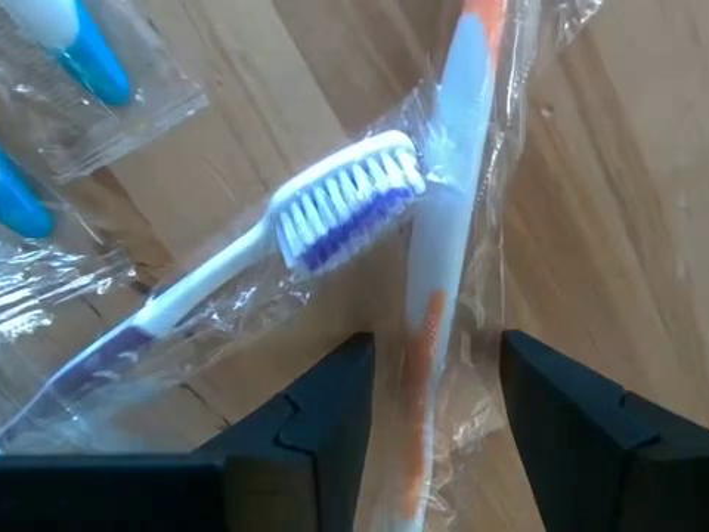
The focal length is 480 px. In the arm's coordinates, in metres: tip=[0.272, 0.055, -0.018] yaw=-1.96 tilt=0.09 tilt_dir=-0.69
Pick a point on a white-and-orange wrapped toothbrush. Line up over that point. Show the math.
White-and-orange wrapped toothbrush: at (440, 296)
Where the gripper would land: (444, 346)
Offset right in the picture ≈ -0.002 m
Offset up in the picture ≈ 0.016 m
Picture right, in the arm's axes = (cos(yaw), sin(yaw)) = (cos(-1.96), sin(-1.96)) = (-0.379, -0.925)
Picture up, in the arm's axes = (-sin(yaw), cos(yaw)) = (0.925, -0.379)
Move = offset right × picture right + offset up × picture up = -0.002 × (-0.379, -0.925) + 0.016 × (0.925, -0.379) = (0.016, -0.004) m
New position = tip + move = (0.272, 0.055) + (0.016, -0.004) = (0.288, 0.051) m
Length of the move = √(0.016² + (-0.004)²) = 0.016 m
Lined up before the move (within 0.02 m)? 0.016 < 0.02, so yes
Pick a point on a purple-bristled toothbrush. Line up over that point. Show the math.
Purple-bristled toothbrush: at (294, 237)
Where the gripper would land: (444, 346)
Offset right in the picture ≈ -0.029 m
Offset up in the picture ≈ 0.029 m
Picture right, in the arm's axes = (cos(yaw), sin(yaw)) = (cos(-1.96), sin(-1.96)) = (-0.379, -0.925)
Picture up, in the arm's axes = (-sin(yaw), cos(yaw)) = (0.925, -0.379)
Move = offset right × picture right + offset up × picture up = -0.029 × (-0.379, -0.925) + 0.029 × (0.925, -0.379) = (0.038, 0.016) m
New position = tip + move = (0.272, 0.055) + (0.038, 0.016) = (0.310, 0.071) m
Length of the move = √(0.038² + 0.016²) = 0.041 m
Lined up before the move (within 0.02 m)? 0.041 ≥ 0.02, so no
